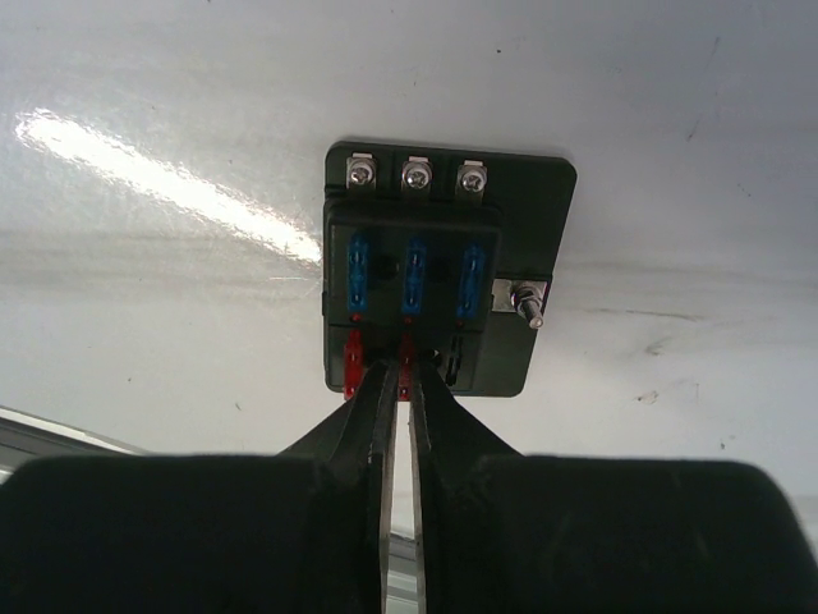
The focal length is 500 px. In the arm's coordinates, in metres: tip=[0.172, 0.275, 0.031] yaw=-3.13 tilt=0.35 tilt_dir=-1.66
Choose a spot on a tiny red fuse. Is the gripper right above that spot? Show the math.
Tiny red fuse: pixel (353, 351)
Spot straight below the gripper: (393, 327)
Error right in the image ≈ -0.012 m
Error up in the image ≈ 0.007 m, ignoring height (the point only appears below the landing spot because of the viewpoint)
Image right, in the arm's axes = (cos(yaw), sin(yaw)) = (cos(-3.13), sin(-3.13)) = (-1.000, -0.012)
Image up, in the arm's axes = (-sin(yaw), cos(yaw)) = (0.012, -1.000)
Move = error right × image right + error up × image up = -0.012 × (-1.000, -0.012) + 0.007 × (0.012, -1.000) = (0.012, -0.007) m
Target = tip + move = (0.172, 0.275) + (0.012, -0.007) = (0.184, 0.268) m
Length of the move = √(0.012² + (-0.007)²) = 0.014 m
Lined up (within 0.02 m)? 0.014 < 0.02, so yes
